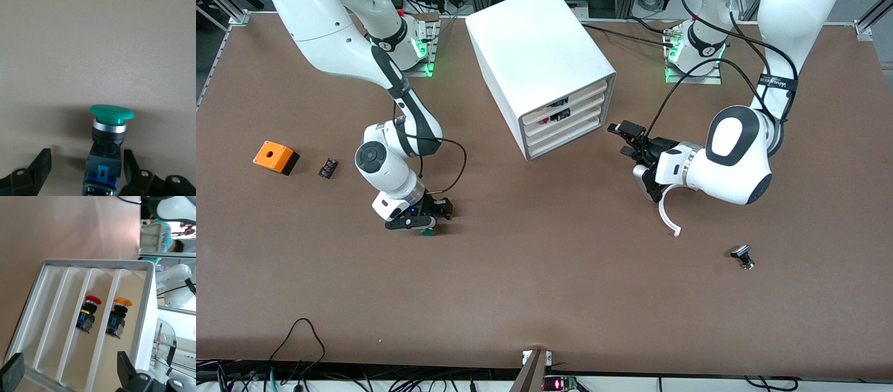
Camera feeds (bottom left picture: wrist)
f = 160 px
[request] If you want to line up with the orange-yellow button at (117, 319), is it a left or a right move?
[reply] Right.
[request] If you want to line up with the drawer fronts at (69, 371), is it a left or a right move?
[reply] Left.
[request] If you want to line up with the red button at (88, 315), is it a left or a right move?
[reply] Right.
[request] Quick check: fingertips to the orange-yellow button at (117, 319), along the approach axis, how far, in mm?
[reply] Approx. 144 mm.
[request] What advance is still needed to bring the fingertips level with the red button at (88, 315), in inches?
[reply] Approx. 6.7 in.
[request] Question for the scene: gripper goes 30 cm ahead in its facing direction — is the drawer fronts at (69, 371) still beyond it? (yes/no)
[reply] No.
